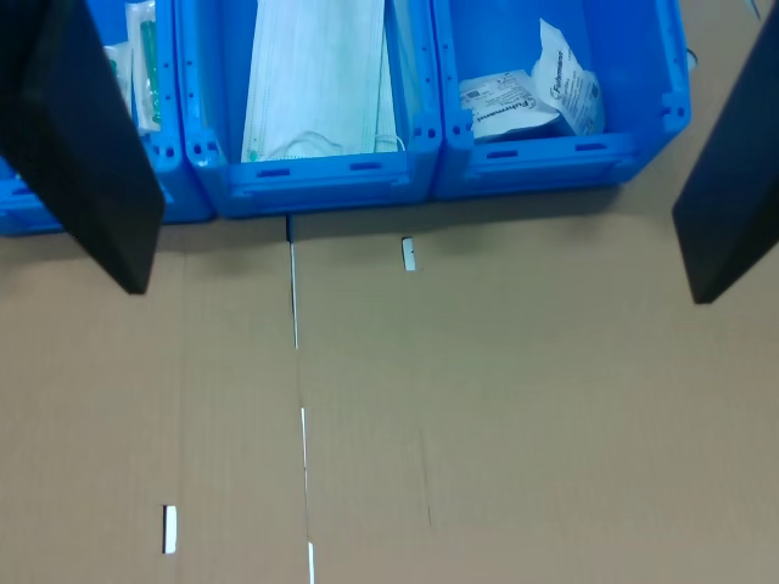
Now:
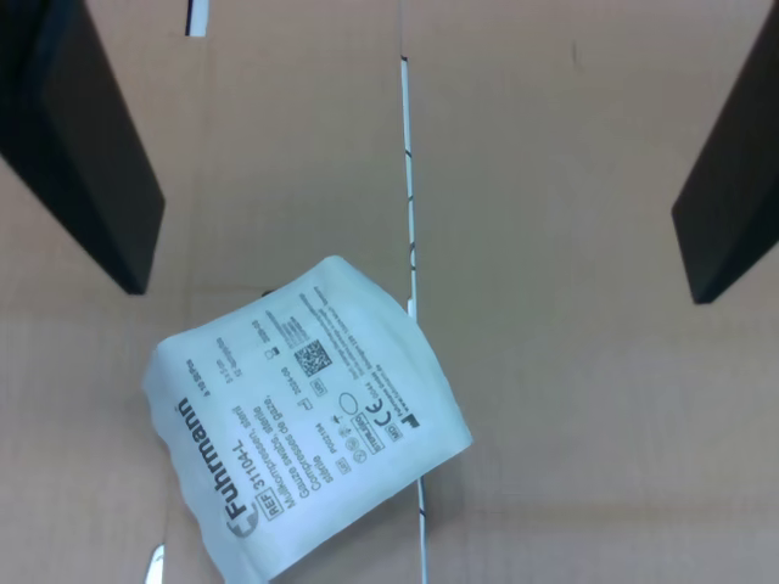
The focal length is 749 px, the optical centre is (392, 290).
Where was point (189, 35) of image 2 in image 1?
[165, 553]
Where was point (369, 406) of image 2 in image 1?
out of view
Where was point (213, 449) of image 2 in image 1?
out of view
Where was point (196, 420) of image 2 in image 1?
out of view
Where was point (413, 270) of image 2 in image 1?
out of view
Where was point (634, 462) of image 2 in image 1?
out of view
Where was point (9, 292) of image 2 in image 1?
out of view
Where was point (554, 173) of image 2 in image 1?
out of view
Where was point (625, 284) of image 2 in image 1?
out of view
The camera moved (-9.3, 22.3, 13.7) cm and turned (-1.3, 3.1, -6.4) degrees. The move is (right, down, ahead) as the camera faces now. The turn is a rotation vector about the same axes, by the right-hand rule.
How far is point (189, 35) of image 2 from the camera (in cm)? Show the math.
Same point in image 1: (165, 553)
Lens distortion: small
Without the rotation = (165, 553) rotated by (1.3, -3.1, 6.4) degrees = (94, 509)
Disparity in y = 509 - 35 = 474 px
Pixels from centre = 509 - 290 = 219 px
Depth = (focal length * move down - pixels from centre * move ahead) / disparity = (749 * 22.3 - 219 * 13.7) / 474 = (16702.7 - 3000.3) / 474 = 13702.4 / 474 = 28.9 cm
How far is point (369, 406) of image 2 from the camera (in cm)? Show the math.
Same point in image 1: out of view, so can't triangulate
Depth: about 21.2 cm
